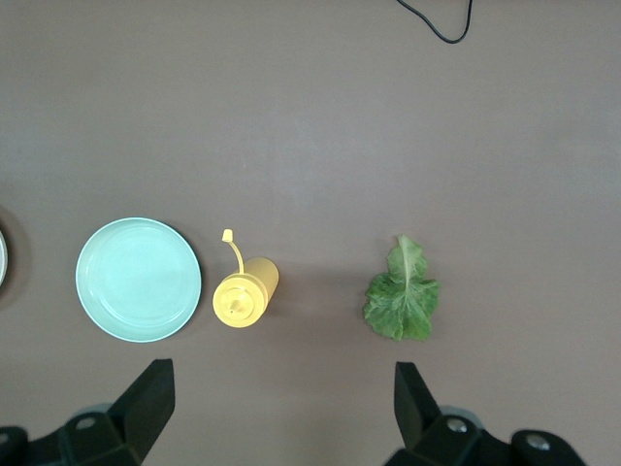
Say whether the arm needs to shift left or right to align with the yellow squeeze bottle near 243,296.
left

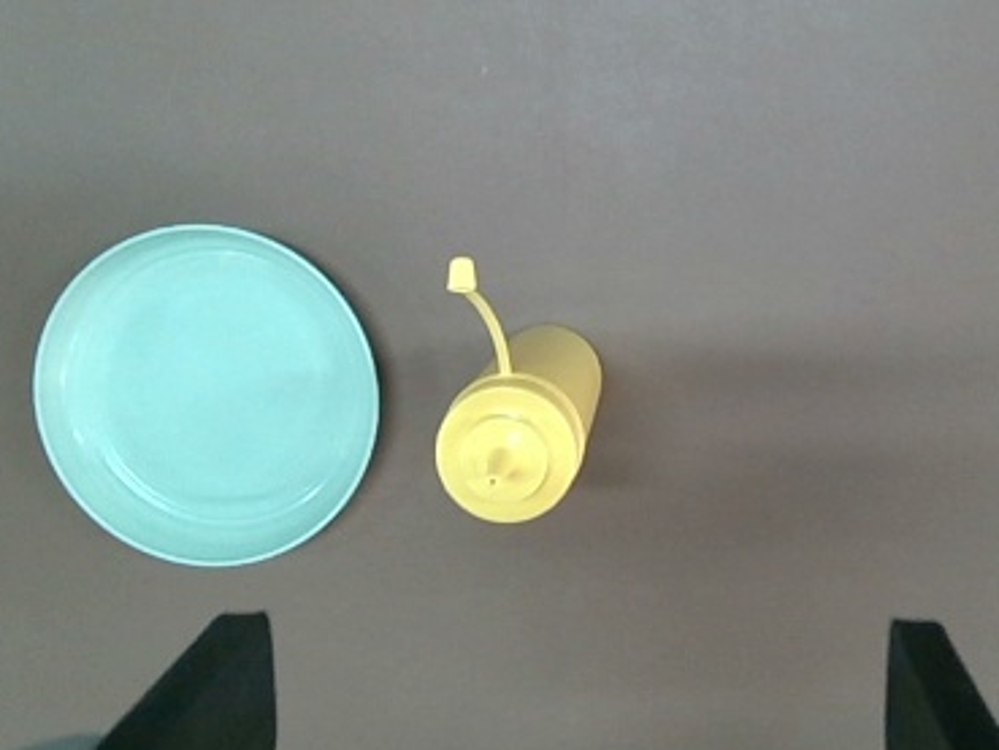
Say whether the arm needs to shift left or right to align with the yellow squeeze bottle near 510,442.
left

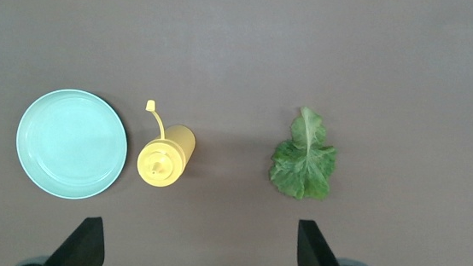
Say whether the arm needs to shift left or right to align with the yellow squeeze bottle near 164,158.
left

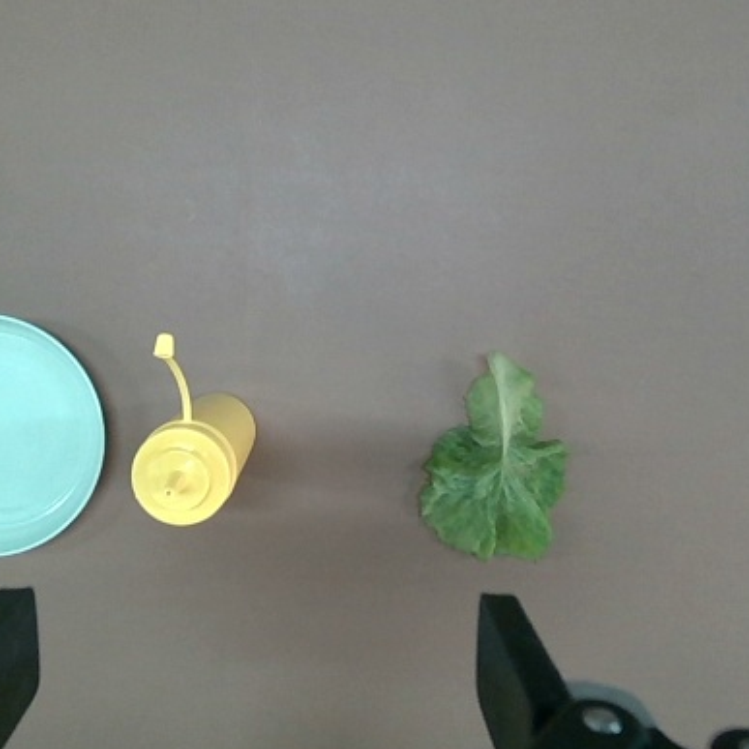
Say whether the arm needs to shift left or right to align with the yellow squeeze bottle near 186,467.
left

